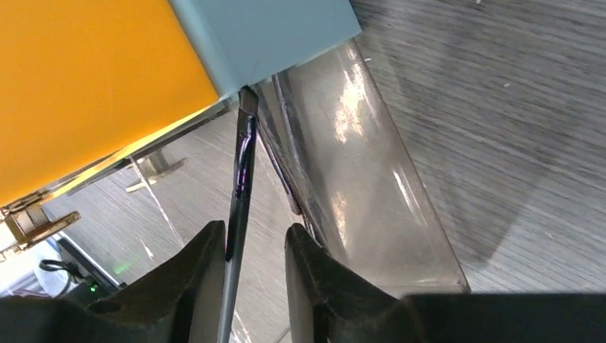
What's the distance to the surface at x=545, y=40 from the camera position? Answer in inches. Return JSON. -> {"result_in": 4.9}
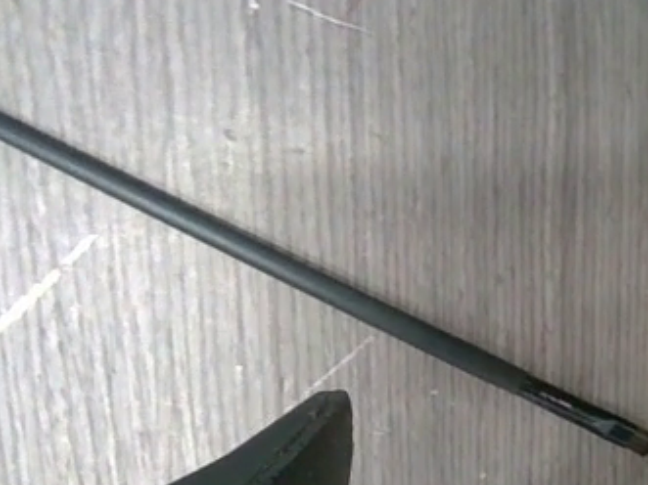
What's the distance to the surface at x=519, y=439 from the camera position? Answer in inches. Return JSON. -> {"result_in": 7.5}
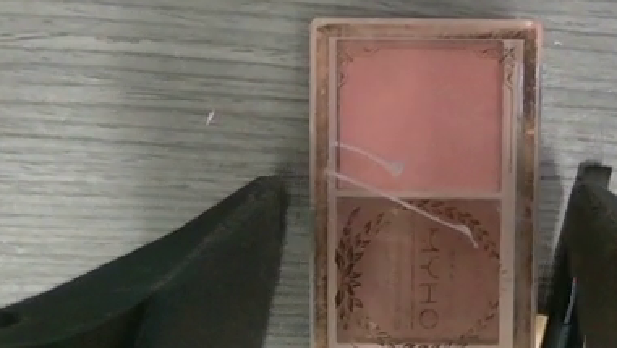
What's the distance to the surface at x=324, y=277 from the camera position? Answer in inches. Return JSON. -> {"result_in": 6.0}
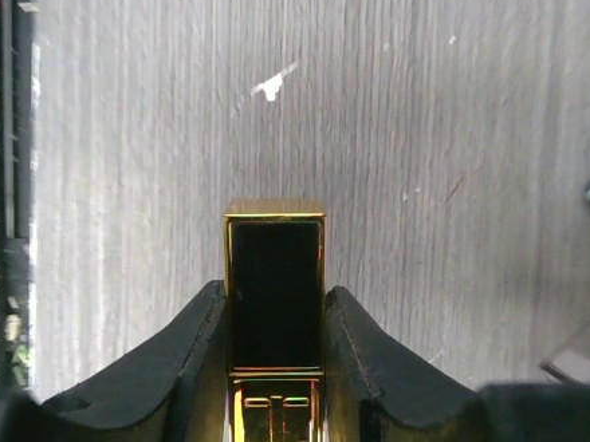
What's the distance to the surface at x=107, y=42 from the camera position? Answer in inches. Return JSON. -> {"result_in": 9.5}
